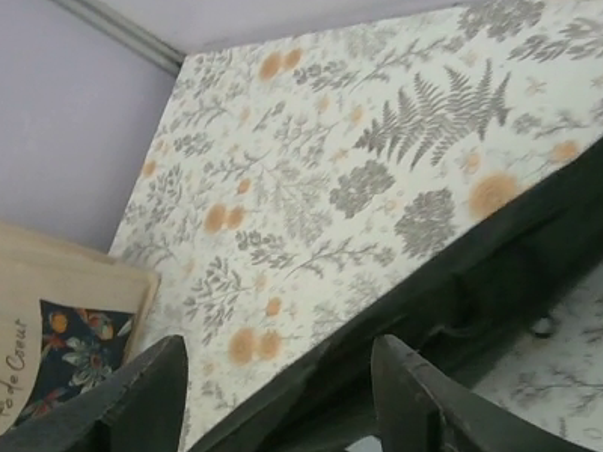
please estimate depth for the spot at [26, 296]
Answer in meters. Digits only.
0.623
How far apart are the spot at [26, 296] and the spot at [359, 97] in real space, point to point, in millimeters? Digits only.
410
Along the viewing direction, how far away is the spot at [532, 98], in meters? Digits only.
0.467
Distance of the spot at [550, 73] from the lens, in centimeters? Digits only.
46.6
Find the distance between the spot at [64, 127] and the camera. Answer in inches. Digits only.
34.3
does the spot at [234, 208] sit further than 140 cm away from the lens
Nope
